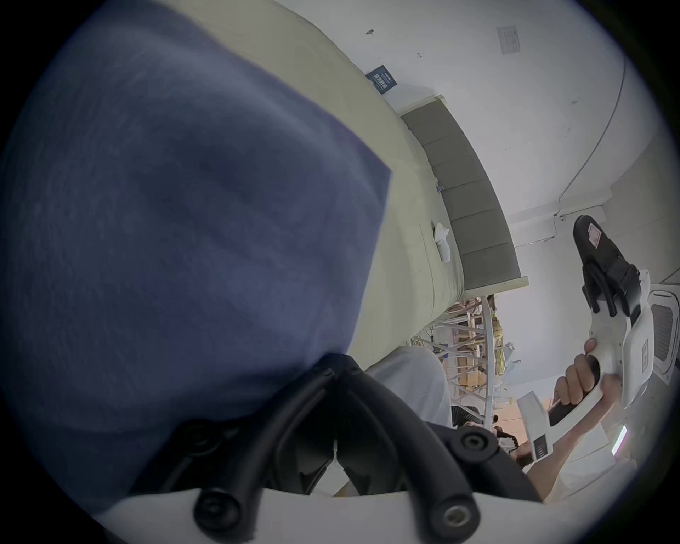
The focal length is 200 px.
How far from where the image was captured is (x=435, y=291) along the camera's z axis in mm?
431

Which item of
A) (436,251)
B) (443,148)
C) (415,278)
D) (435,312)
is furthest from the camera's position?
(443,148)

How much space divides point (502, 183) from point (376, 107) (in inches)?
73.76

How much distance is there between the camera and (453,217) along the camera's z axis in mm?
813

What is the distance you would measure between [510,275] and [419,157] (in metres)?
0.655

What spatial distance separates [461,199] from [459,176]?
0.402ft

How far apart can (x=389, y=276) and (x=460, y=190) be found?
0.832 metres

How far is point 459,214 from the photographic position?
0.799 meters

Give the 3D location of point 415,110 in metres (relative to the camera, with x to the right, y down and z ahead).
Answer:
(0.463, -0.999, 0.913)

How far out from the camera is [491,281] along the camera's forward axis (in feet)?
2.391

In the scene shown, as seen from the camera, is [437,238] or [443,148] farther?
[443,148]

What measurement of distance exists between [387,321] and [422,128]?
46.27 inches

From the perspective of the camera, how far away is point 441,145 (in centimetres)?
83.7

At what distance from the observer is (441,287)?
1.612ft

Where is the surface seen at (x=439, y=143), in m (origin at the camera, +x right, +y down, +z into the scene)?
(0.530, -0.693, 0.842)

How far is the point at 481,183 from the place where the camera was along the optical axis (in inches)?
28.89

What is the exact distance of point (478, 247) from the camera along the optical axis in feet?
2.486

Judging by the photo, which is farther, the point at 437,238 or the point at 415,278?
the point at 437,238

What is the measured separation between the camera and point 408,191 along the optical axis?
1.407ft

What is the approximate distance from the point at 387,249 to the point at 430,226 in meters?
0.359

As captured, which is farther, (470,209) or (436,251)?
(470,209)

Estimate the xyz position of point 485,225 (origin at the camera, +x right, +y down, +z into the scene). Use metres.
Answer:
(0.652, -0.216, 0.738)

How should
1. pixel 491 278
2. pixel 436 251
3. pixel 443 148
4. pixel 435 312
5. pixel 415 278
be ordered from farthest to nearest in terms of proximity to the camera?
pixel 443 148 > pixel 491 278 > pixel 436 251 > pixel 435 312 > pixel 415 278
